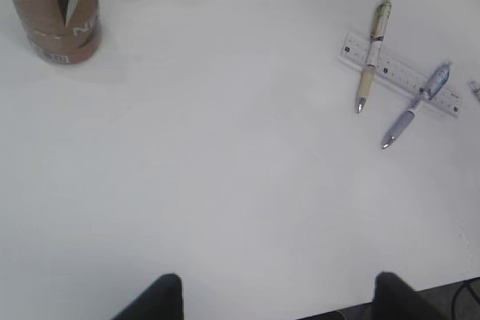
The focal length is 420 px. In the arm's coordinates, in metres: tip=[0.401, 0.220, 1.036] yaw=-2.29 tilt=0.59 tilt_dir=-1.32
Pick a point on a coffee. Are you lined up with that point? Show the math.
Coffee: at (63, 29)
Going straight down, the gripper lands at: (167, 258)
Error right in the image ~ -0.084 m
Error up in the image ~ 0.166 m
Image right, in the arm's axes = (cos(yaw), sin(yaw)) = (cos(-2.29), sin(-2.29)) = (-0.659, -0.752)
Image up, in the arm's axes = (-sin(yaw), cos(yaw)) = (0.752, -0.659)
Move = error right * image right + error up * image up = -0.084 * (-0.659, -0.752) + 0.166 * (0.752, -0.659) = (0.180, -0.046) m
Goal = tip + move = (0.401, 0.220) + (0.180, -0.046) = (0.581, 0.174) m
Length of the move = sqrt(0.180**2 + (-0.046)**2) = 0.186 m
Lined up (within 0.02 m)? 0.186 >= 0.02, so no
